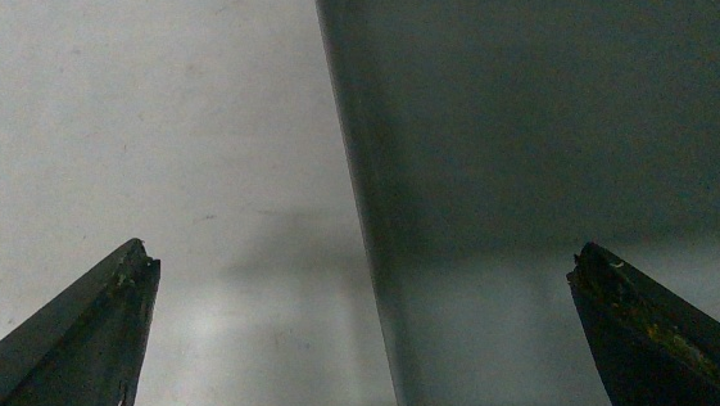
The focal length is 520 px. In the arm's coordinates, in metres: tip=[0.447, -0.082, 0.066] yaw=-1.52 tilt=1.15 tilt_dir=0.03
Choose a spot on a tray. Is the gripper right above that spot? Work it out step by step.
Tray: pixel (540, 147)
Going straight down, the gripper lands at: (353, 301)
Offset right in the image ≈ 0.055 m
Offset up in the image ≈ 0.043 m
Image right, in the arm's axes = (cos(yaw), sin(yaw)) = (cos(-1.52), sin(-1.52)) = (0.051, -0.999)
Image up, in the arm's axes = (-sin(yaw), cos(yaw)) = (0.999, 0.051)
Move = offset right * image right + offset up * image up = 0.055 * (0.051, -0.999) + 0.043 * (0.999, 0.051) = (0.046, -0.053) m
New position = tip + move = (0.447, -0.082) + (0.046, -0.053) = (0.493, -0.135) m
Distance to move = sqrt(0.046^2 + (-0.053)^2) = 0.070 m
Lined up (within 0.02 m)? 0.070 >= 0.02, so no
